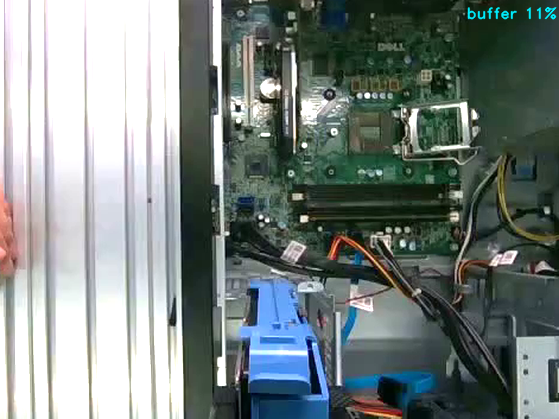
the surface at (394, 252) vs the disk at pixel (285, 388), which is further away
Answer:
the surface at (394, 252)
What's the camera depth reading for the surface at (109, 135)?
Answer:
46.1 cm
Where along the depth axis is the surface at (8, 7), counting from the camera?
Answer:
46.0 cm
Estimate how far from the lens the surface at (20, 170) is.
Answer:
45.2 cm
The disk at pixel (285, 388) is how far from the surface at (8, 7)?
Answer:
49.8 cm
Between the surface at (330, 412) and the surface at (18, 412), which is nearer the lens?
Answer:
the surface at (330, 412)
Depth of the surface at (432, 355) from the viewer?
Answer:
47.5 cm
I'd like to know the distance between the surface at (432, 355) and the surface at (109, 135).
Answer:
38.9 cm
